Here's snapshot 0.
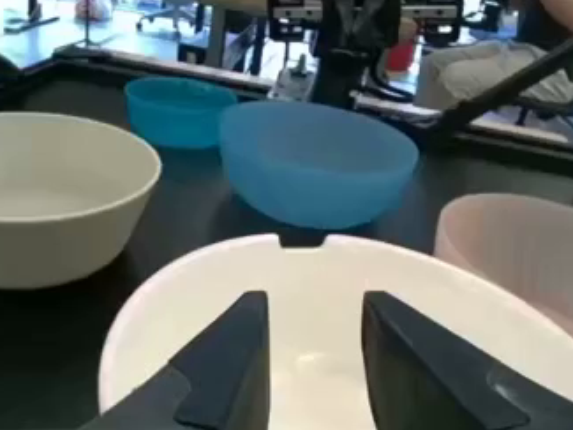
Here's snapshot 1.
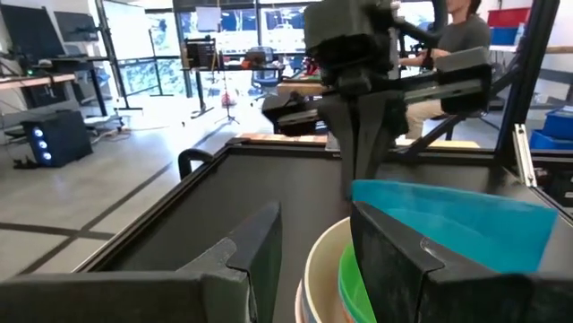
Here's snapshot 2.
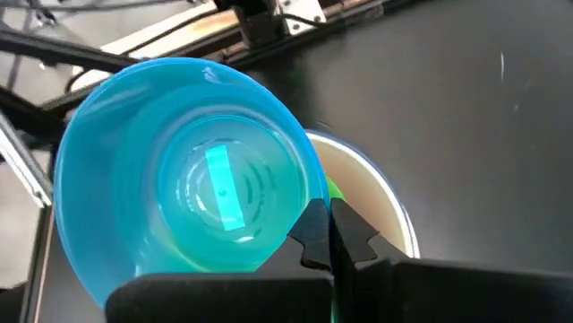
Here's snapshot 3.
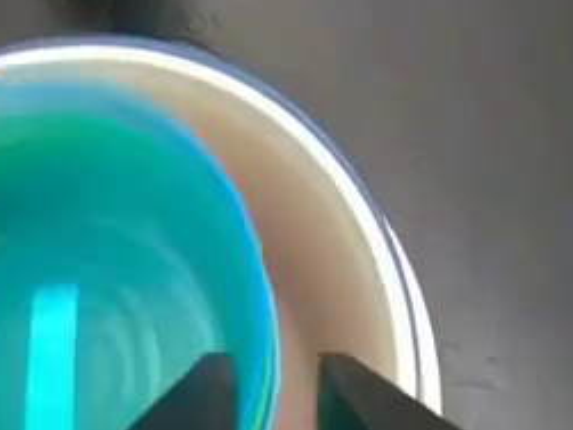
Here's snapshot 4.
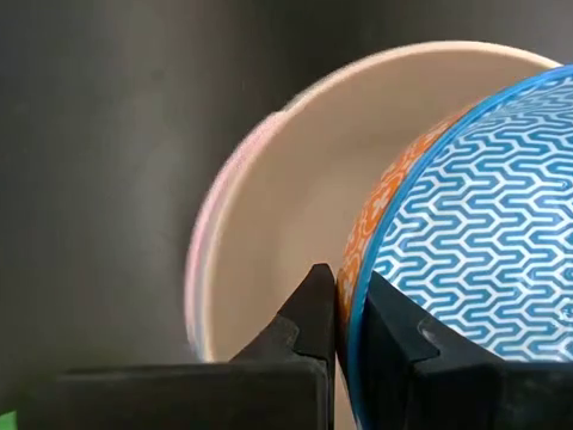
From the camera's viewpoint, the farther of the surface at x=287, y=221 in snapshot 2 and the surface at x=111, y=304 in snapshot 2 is the surface at x=287, y=221 in snapshot 2.
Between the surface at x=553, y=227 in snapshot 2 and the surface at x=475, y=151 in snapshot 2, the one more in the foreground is the surface at x=553, y=227 in snapshot 2.
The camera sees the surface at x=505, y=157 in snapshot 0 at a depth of 73.0 cm.
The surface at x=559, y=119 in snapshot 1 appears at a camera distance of 266.0 cm.
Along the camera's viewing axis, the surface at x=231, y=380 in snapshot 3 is 9.3 cm out.
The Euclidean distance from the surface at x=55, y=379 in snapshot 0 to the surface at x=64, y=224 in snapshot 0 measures 8.0 cm.
